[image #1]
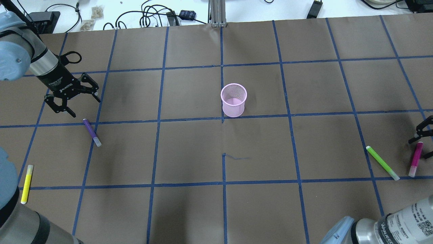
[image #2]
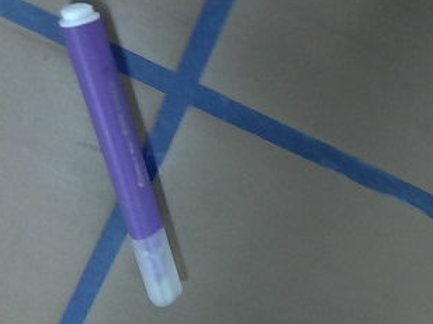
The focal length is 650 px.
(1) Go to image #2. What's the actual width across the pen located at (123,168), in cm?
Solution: 1.5
